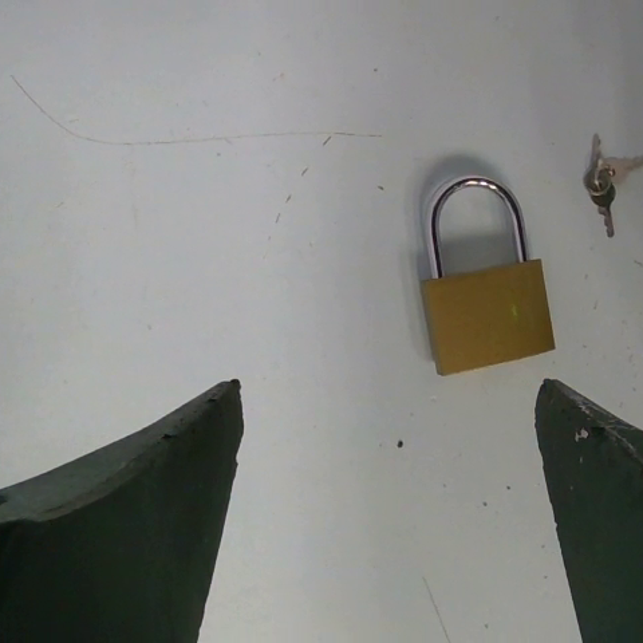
**From the camera's view, which way, left or right, would the silver shackle need to slide to meet the gripper?**
left

**If a printer prints this photo starting from its bottom edge, which of the silver shackle or the brass padlock gets printed first?**
the brass padlock

**In a top-to-bottom list of what's in the photo, would the brass padlock be placed ahead of the silver shackle?**
no

